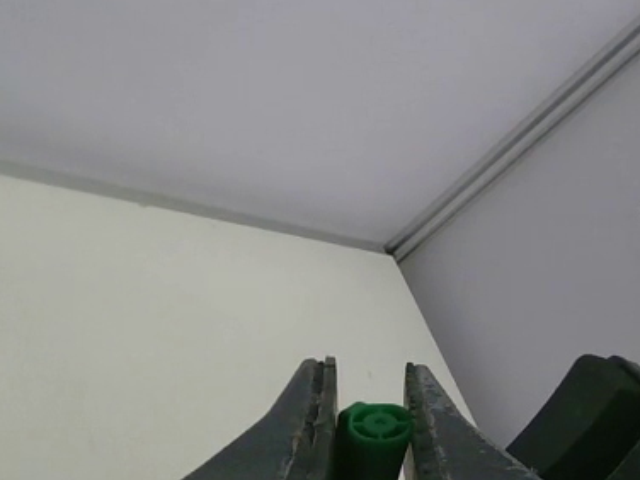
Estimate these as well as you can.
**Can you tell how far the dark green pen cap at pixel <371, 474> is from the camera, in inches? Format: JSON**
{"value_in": 4.6}

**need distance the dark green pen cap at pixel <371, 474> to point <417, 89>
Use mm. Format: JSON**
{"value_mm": 692}

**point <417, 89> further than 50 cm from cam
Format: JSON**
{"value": true}

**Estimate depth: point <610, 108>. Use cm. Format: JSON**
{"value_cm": 82.6}

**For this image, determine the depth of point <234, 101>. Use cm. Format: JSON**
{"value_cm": 69.1}

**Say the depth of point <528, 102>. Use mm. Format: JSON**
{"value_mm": 854}

